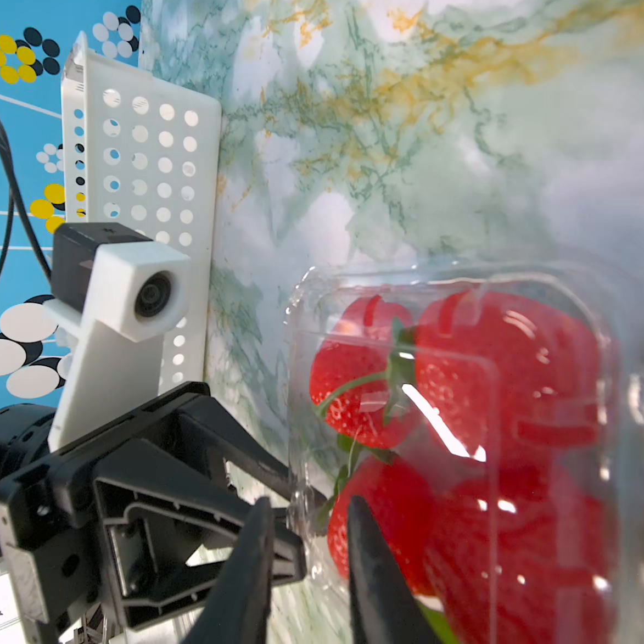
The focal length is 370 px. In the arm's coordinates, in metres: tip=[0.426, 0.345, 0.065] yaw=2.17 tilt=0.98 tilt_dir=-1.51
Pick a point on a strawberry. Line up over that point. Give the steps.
Strawberry: pixel (357, 368)
Going straight down, the gripper lands at: (424, 461)
Offset right in the picture: about 0.000 m
Offset up in the picture: about 0.034 m
Picture right, in the arm's axes = (cos(yaw), sin(yaw)) = (cos(2.17), sin(2.17)) = (-0.564, 0.826)
Picture up, in the arm's axes = (-sin(yaw), cos(yaw)) = (-0.826, -0.564)
Move = offset right * picture right + offset up * picture up = 0.000 * (-0.564, 0.826) + 0.034 * (-0.826, -0.564) = (-0.028, -0.019) m
Target = tip + move = (0.426, 0.345) + (-0.028, -0.019) = (0.398, 0.326) m
Length of the move = sqrt((-0.028)^2 + (-0.019)^2) = 0.034 m
Already lined up (within 0.02 m)? 0.034 >= 0.02, so no
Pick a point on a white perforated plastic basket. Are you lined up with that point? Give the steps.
White perforated plastic basket: pixel (141, 128)
Going straight down, the gripper lands at: (424, 461)
Offset right in the picture: about -0.170 m
Offset up in the picture: about 0.152 m
Picture right, in the arm's axes = (cos(yaw), sin(yaw)) = (cos(2.17), sin(2.17)) = (-0.564, 0.826)
Picture up, in the arm's axes = (-sin(yaw), cos(yaw)) = (-0.826, -0.564)
Move = offset right * picture right + offset up * picture up = -0.170 * (-0.564, 0.826) + 0.152 * (-0.826, -0.564) = (-0.030, -0.226) m
Target = tip + move = (0.426, 0.345) + (-0.030, -0.226) = (0.396, 0.119) m
Length of the move = sqrt((-0.030)^2 + (-0.226)^2) = 0.228 m
Lined up (within 0.02 m)? 0.228 >= 0.02, so no
